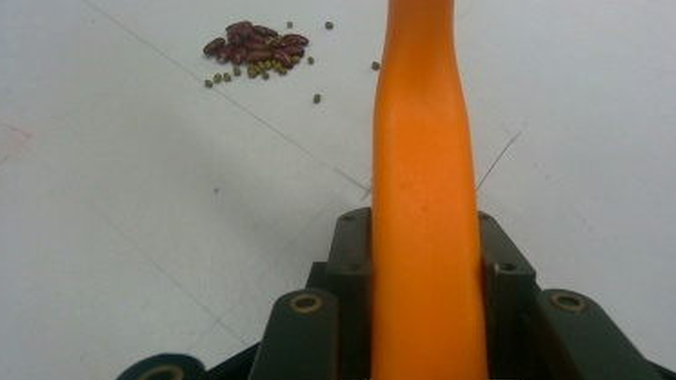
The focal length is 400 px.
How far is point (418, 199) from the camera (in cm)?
9.0
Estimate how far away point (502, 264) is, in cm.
8.0
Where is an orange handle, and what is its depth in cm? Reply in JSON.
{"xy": [429, 359], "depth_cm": 7.5}
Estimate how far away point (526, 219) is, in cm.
20.4
